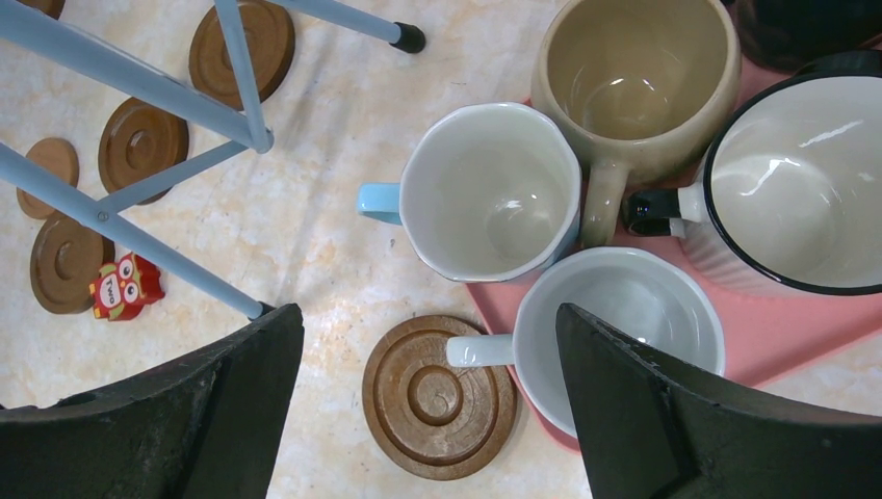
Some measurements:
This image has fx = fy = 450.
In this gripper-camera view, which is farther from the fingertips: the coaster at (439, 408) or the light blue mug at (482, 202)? the coaster
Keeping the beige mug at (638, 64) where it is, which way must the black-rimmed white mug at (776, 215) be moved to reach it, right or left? left
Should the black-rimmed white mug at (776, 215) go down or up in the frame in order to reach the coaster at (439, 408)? down
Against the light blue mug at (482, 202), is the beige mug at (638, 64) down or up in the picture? up
